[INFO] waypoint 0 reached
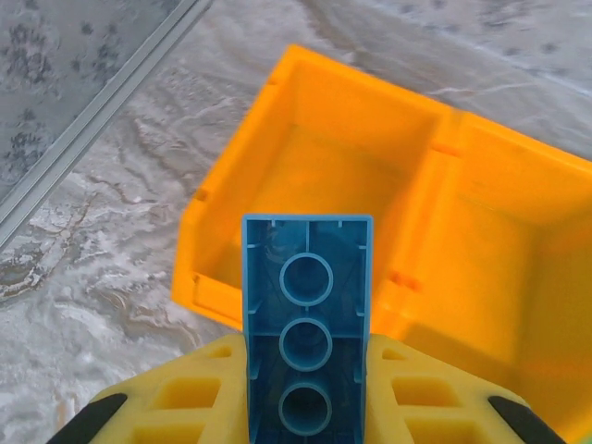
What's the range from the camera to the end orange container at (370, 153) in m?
0.291 m

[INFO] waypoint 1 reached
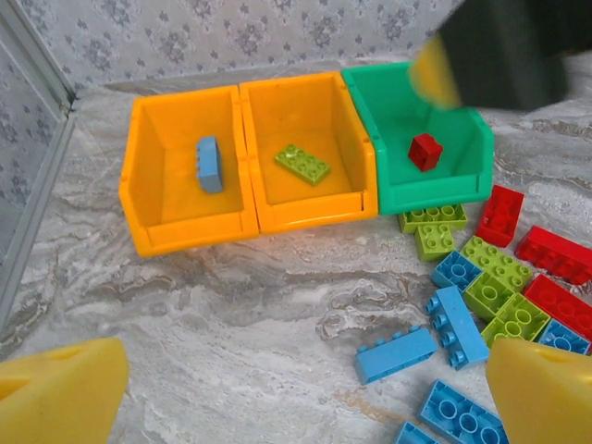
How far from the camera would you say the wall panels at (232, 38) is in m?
0.554 m

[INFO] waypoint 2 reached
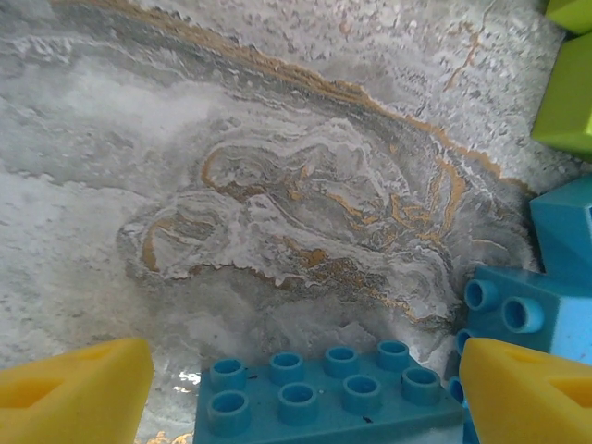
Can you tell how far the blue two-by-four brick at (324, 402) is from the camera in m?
0.088 m

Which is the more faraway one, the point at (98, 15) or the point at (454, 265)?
the point at (454, 265)

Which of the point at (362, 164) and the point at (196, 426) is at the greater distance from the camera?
the point at (362, 164)

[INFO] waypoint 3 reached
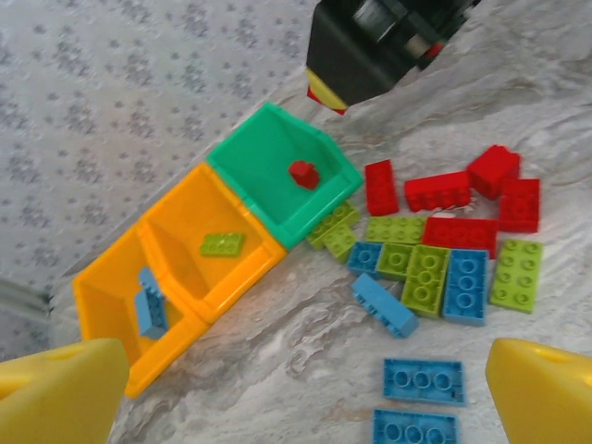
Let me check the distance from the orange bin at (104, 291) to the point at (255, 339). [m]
0.249 m

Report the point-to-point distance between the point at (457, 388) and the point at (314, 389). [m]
0.132 m

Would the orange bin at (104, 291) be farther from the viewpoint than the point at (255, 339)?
yep

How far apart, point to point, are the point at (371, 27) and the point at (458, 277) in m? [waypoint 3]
0.235 m

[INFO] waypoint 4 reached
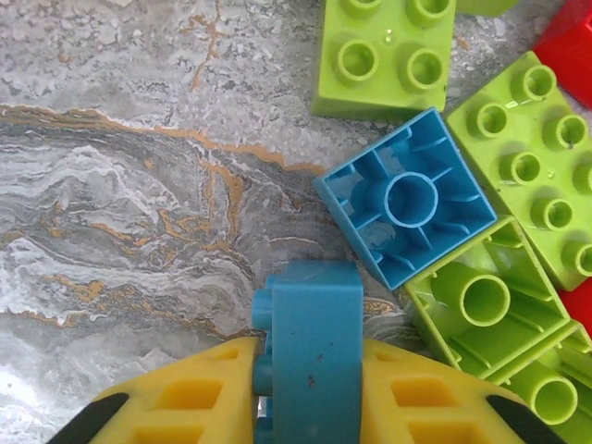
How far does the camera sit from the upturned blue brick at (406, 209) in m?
0.095 m

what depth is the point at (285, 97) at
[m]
0.104 m

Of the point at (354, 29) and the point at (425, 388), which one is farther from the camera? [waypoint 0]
the point at (354, 29)

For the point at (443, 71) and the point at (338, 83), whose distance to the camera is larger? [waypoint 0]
the point at (443, 71)

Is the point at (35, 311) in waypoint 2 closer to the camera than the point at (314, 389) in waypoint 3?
yep

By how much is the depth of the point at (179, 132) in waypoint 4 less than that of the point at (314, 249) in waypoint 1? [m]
0.279 m

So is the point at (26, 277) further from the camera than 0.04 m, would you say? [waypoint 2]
yep

